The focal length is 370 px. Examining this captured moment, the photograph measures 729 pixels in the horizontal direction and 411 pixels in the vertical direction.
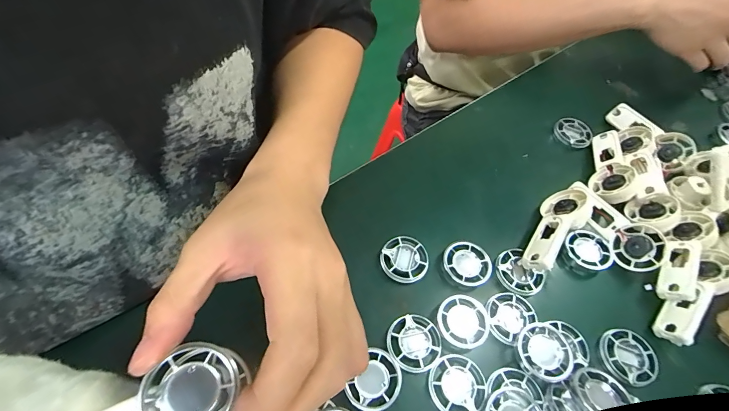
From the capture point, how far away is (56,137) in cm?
16.1

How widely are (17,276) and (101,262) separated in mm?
36

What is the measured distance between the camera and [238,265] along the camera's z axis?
6.77 inches

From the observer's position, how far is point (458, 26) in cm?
45.2

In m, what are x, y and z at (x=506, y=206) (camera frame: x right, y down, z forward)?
(0.135, 0.001, 0.351)

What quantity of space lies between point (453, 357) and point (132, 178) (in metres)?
0.24

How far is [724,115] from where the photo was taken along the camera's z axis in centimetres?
45.2

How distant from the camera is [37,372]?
15.5 centimetres

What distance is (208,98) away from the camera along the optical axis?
19.7cm

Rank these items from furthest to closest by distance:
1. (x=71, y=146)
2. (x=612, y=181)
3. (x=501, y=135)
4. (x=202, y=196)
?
(x=501, y=135), (x=612, y=181), (x=202, y=196), (x=71, y=146)

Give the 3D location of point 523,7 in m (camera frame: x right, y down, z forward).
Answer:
(0.182, -0.227, 0.421)

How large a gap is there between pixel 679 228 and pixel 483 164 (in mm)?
180

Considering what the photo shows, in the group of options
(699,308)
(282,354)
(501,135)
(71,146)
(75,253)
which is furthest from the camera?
(501,135)

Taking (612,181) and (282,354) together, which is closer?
(282,354)

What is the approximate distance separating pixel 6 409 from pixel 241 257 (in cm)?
10.1

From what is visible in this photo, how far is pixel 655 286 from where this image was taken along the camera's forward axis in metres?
0.31

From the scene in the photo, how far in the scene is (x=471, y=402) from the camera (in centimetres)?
24.5

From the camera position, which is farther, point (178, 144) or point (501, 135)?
point (501, 135)

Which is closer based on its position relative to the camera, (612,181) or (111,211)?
(111,211)

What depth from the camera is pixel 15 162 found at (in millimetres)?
161

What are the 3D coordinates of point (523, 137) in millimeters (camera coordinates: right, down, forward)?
(178, -76, 411)

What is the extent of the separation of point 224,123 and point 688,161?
0.45 m

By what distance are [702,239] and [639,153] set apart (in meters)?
0.10
